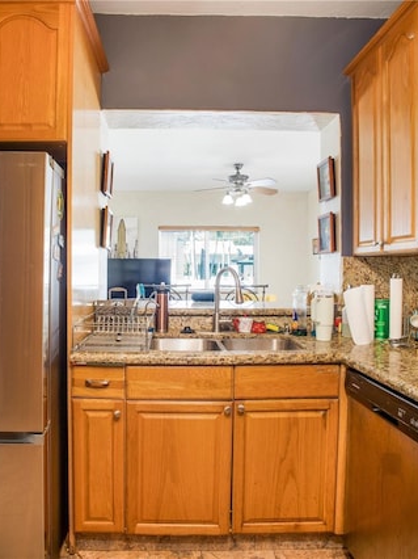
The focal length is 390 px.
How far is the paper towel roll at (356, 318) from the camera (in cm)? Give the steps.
Opposite edges: (359, 285), (358, 345)
Physical size ~ 29.3 cm
Size in the image = sqrt((359 - 358)**2 + (345 - 285)**2) = 60 px
Depth = focal length * physical size / size in the image = 390 * 29.3 / 60 = 190.4 cm
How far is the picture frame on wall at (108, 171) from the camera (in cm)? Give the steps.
Opposite edges: (108, 150), (106, 196)
Physical size ~ 27.3 cm
Size in the image = sqrt((108 - 106)**2 + (196 - 150)**2) = 46 px
Depth = focal length * physical size / size in the image = 390 * 27.3 / 46 = 231.5 cm
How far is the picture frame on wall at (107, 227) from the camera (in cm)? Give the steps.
Opposite edges: (107, 206), (105, 248)
Physical size ~ 25.3 cm
Size in the image = sqrt((107 - 105)**2 + (248 - 206)**2) = 42 px
Depth = focal length * physical size / size in the image = 390 * 25.3 / 42 = 234.9 cm
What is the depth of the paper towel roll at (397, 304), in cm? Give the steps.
Opposite edges: (396, 275), (395, 340)
Physical size ~ 31.9 cm
Size in the image = sqrt((396 - 395)**2 + (340 - 275)**2) = 65 px
Depth = focal length * physical size / size in the image = 390 * 31.9 / 65 = 191.4 cm
